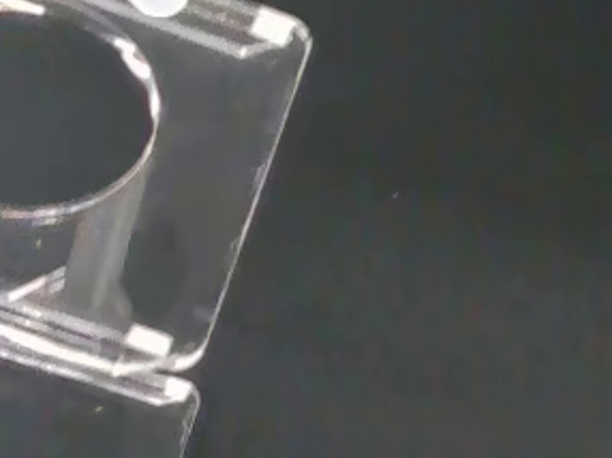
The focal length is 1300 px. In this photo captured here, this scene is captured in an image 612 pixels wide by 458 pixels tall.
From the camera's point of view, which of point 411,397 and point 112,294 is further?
point 411,397

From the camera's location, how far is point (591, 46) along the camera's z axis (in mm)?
504

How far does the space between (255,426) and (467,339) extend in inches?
3.06

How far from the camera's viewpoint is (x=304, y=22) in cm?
48.2

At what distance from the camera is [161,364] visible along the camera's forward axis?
20.4 centimetres

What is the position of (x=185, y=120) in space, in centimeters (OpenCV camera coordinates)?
(-2.1, -1.9, 22.4)

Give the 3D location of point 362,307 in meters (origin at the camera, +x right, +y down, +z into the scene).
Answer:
(0.018, 0.025, 0.421)

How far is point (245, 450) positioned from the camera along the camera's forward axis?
1.267 ft

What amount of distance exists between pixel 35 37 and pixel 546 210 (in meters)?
0.268

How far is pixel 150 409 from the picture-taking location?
38.5 centimetres

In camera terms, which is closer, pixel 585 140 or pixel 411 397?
pixel 411 397

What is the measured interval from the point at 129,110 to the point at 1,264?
3.6 centimetres

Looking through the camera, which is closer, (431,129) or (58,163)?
(58,163)

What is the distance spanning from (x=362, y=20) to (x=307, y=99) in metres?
0.046

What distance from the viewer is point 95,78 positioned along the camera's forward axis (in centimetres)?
22.4

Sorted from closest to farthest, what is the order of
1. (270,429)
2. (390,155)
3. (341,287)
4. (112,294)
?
(112,294)
(270,429)
(341,287)
(390,155)

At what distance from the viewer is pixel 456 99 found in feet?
1.563

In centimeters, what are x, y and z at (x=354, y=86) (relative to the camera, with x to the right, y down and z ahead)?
(1.7, -5.1, 47.0)

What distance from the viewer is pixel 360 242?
0.434 m

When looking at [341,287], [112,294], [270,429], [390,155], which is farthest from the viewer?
[390,155]

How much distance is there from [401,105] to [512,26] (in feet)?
0.213

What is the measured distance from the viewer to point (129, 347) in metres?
0.203
